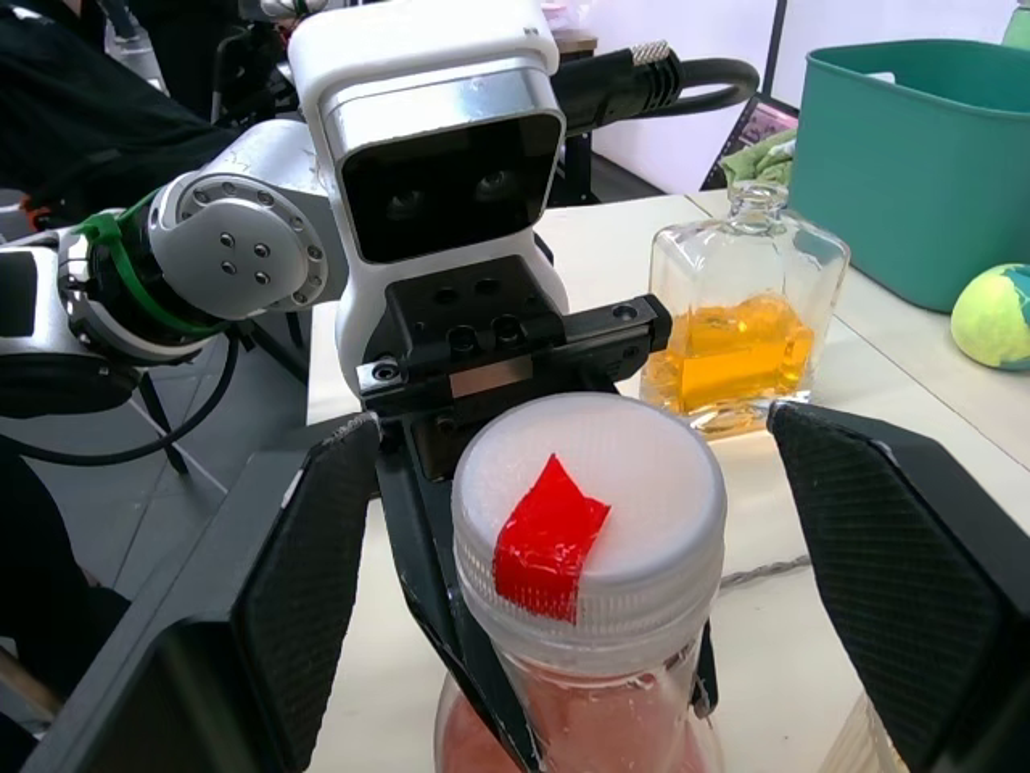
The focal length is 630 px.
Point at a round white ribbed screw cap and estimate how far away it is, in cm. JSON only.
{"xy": [586, 500], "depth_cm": 8.0}
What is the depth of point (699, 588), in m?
0.080
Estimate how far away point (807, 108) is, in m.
0.528
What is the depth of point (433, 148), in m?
0.105
